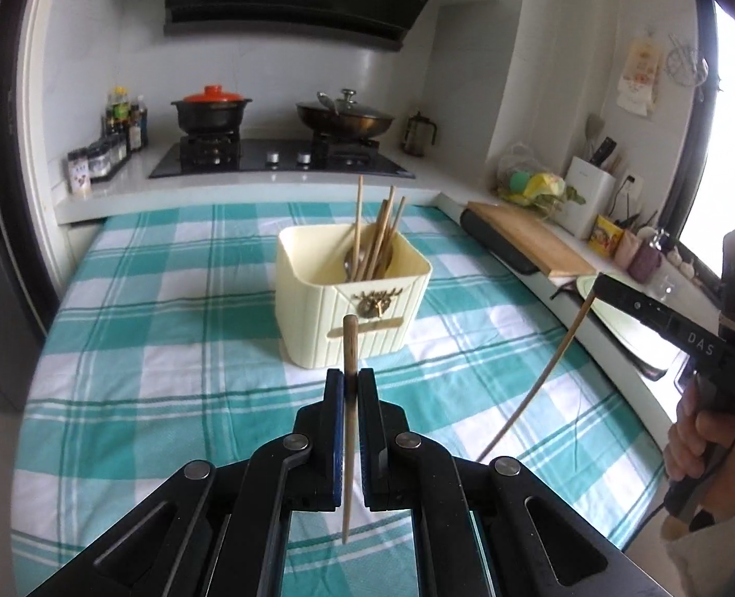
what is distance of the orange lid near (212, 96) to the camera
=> Relative to the camera, the orange lid near (212, 96) sits at a depth of 683 mm.
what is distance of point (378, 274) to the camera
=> Relative to the camera, point (378, 274) sits at a depth of 432 mm.
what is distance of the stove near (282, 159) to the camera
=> Relative to the camera, the stove near (282, 159) sits at a depth of 836 mm.
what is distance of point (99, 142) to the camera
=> Relative to the camera, point (99, 142) sits at a depth of 554 mm.
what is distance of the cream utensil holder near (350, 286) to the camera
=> Relative to the camera, the cream utensil holder near (350, 286) sits at a depth of 310 mm.
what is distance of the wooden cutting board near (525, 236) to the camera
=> Relative to the camera, the wooden cutting board near (525, 236) sits at a depth of 667 mm.
